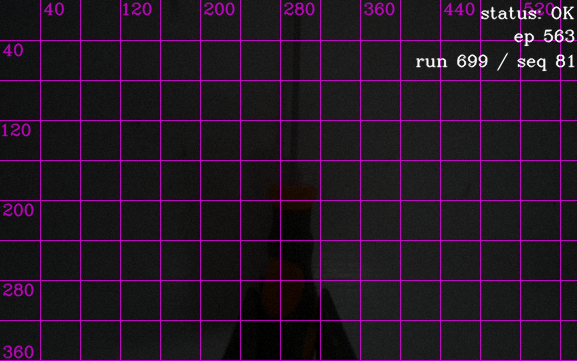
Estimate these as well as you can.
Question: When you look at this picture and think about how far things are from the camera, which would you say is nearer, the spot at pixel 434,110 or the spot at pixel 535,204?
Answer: the spot at pixel 434,110

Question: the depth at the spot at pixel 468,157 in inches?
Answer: 4.3 inches

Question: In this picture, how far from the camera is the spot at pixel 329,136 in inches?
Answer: 3.7 inches

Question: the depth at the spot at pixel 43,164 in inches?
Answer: 2.9 inches

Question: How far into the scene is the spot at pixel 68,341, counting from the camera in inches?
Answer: 3.3 inches

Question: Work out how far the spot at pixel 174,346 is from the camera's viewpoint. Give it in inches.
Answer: 3.7 inches

